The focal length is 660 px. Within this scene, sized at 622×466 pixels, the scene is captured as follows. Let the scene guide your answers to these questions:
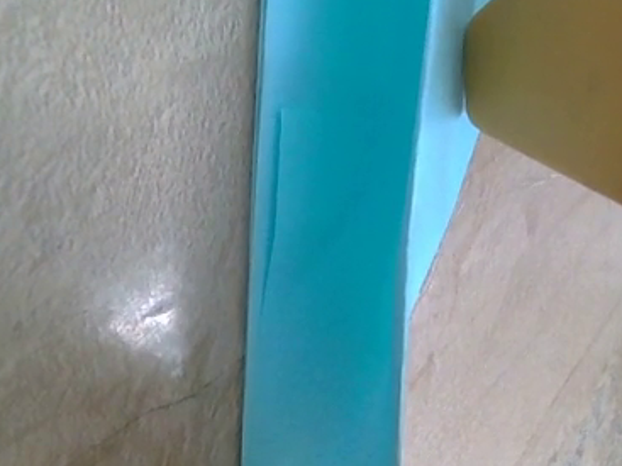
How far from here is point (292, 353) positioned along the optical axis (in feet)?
0.313

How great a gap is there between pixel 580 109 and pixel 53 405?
0.067m

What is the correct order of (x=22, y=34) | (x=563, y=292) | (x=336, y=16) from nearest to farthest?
(x=22, y=34), (x=336, y=16), (x=563, y=292)

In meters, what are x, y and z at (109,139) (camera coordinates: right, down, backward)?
(-0.022, -0.010, -0.075)

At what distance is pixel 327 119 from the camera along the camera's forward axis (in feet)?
0.304

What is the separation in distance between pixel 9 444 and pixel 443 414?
89 mm

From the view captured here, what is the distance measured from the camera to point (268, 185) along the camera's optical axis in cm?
9.1

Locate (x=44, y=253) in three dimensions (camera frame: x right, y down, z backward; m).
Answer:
(-0.028, 0.002, -0.071)

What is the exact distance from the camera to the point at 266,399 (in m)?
0.094

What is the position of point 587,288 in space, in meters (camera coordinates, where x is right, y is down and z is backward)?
(0.078, 0.016, -0.182)

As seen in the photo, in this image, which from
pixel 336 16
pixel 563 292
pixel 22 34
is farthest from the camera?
pixel 563 292

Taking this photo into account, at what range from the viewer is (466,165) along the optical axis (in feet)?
0.405

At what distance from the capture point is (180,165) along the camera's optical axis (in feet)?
0.268

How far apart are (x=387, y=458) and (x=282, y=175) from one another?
2.05 inches

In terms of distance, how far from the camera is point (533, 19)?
80 mm

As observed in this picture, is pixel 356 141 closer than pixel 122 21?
No

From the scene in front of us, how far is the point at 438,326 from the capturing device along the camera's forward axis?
12.8 centimetres

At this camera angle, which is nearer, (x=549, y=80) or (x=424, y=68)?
(x=549, y=80)

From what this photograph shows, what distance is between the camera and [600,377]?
20.0 cm

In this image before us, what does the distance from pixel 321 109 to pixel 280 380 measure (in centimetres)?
3.9

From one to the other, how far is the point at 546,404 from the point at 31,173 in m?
0.148

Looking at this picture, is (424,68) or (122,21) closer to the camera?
(122,21)
